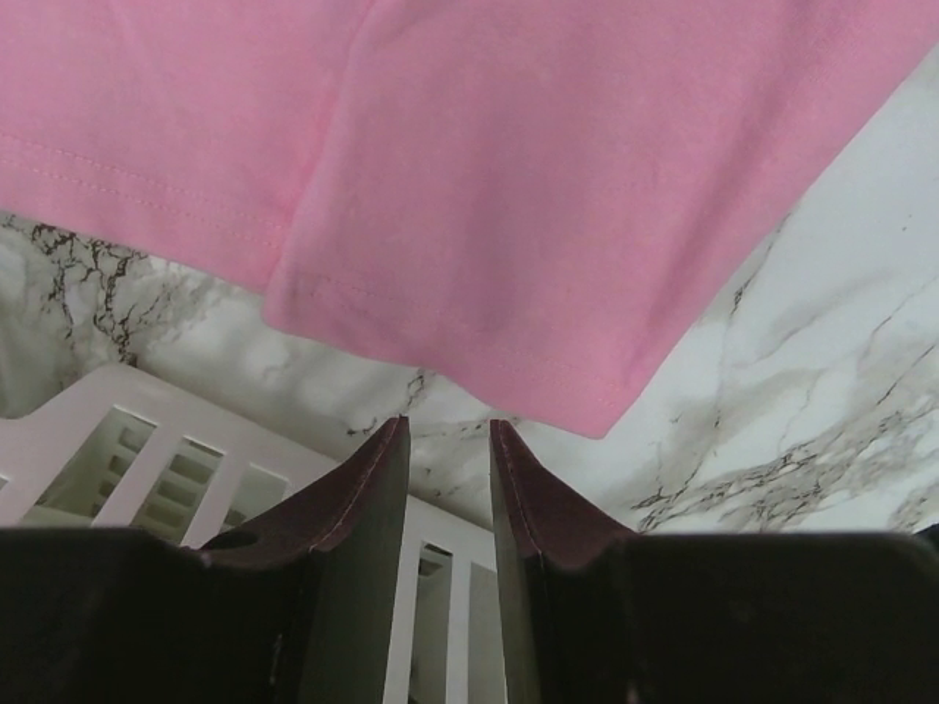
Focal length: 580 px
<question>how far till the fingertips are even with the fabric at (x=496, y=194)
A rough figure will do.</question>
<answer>2 in more.</answer>
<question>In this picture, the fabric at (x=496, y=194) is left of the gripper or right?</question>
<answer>Right for the fabric at (x=496, y=194).</answer>
